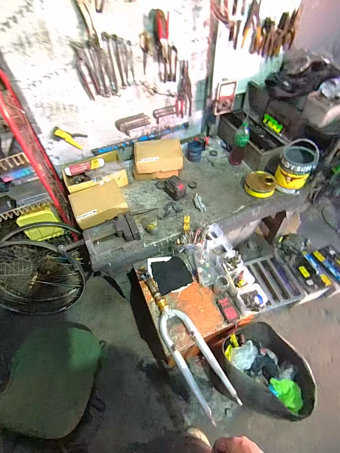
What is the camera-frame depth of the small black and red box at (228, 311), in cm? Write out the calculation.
Edge pixels: (221, 297), (234, 322)
Real size parallel to the image plane ≈ 12.3 cm
Size in the image = √((234 − 221)² + (322 − 297)²) = 28 px
Focal length ≈ 230 px
Distance = focal length × real size / size in the image = 230 × 12.3 / 28 = 101.0 cm
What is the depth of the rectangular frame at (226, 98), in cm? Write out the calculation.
Edge pixels: (227, 80), (221, 114)
Real size parallel to the image plane ≈ 20.6 cm
Size in the image = √((227 − 221)² + (114 − 80)²) = 35 px
Distance = focal length × real size / size in the image = 230 × 20.6 / 35 = 135.4 cm
